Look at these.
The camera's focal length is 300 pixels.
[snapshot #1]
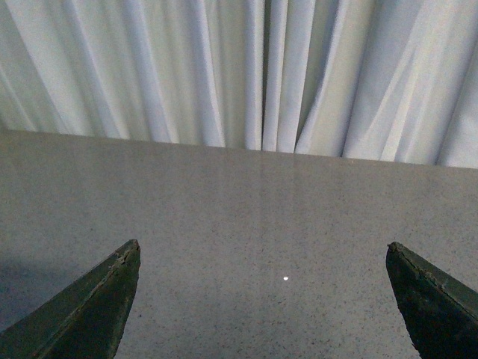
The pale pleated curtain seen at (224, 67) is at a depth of 24.1 inches.
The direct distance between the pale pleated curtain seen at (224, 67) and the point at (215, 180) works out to 9.3 inches.
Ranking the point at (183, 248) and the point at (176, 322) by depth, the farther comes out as the point at (183, 248).
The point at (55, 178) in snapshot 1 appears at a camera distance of 23.4 inches.
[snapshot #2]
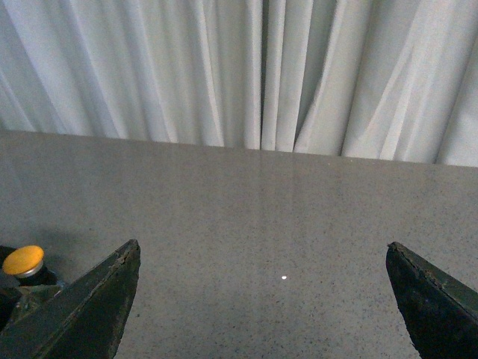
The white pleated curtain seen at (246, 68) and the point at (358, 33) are 8.2 inches apart.
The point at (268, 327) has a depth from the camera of 12.6 inches.
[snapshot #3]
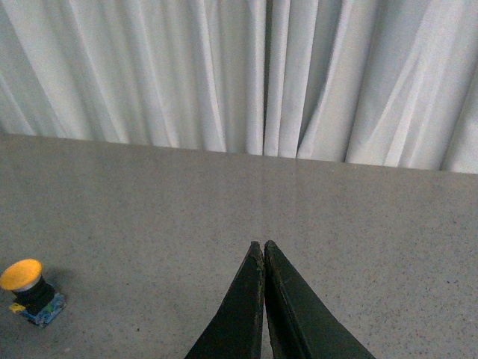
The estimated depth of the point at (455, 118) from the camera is 21.2 inches.
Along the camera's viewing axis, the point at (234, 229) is 18.1 inches out.
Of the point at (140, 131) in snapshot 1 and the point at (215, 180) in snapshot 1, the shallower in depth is the point at (215, 180) in snapshot 1.
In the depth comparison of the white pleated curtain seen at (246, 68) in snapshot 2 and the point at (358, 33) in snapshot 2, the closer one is the point at (358, 33) in snapshot 2.
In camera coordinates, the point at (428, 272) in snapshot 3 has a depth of 14.8 inches.
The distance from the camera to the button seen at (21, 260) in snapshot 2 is 12.4 inches.
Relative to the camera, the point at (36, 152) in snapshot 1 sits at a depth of 27.7 inches.
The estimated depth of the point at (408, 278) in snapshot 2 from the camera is 3.4 inches.
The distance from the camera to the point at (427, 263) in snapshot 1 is 3.4 inches.
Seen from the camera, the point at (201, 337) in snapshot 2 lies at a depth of 12.3 inches.
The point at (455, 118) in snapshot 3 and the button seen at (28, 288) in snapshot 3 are 27.3 inches apart.
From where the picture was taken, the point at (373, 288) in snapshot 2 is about 14.0 inches away.
